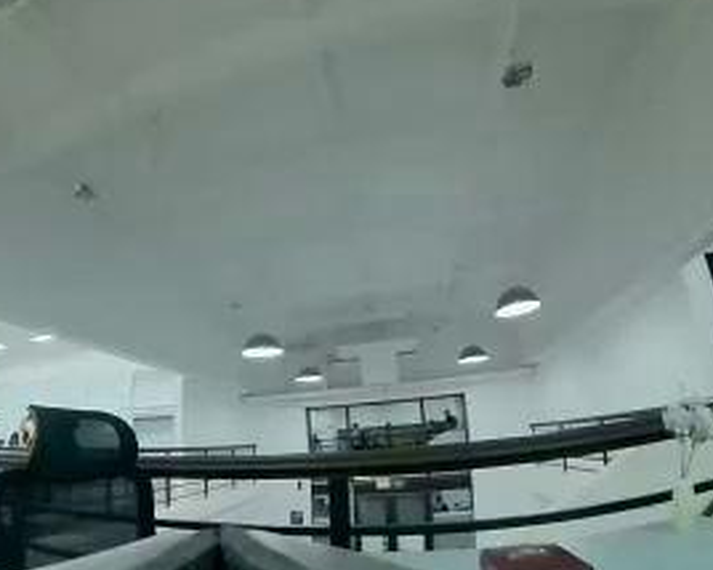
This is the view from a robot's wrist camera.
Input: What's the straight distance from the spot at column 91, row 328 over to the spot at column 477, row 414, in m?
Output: Around 6.122 metres
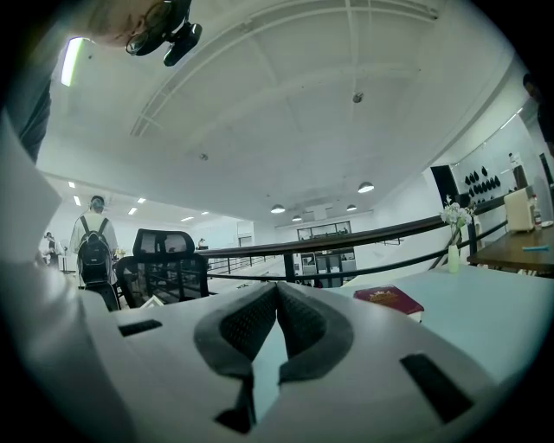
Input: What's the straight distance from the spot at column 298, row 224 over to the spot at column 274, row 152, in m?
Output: Around 4.553 metres
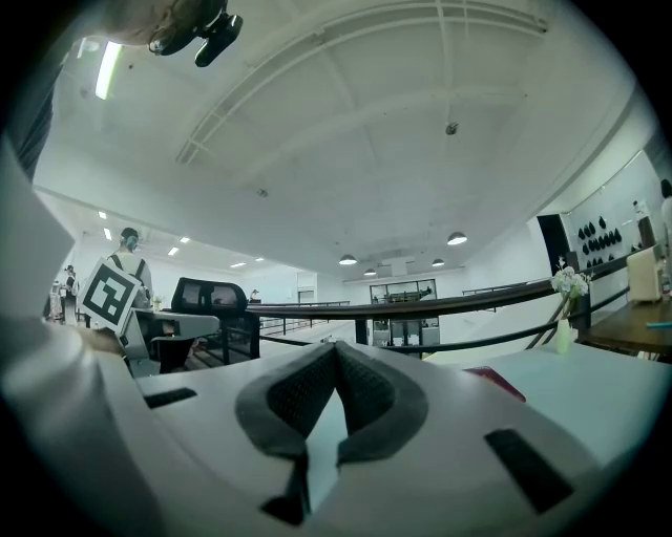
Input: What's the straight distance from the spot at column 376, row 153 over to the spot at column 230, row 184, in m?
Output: Around 2.777 metres
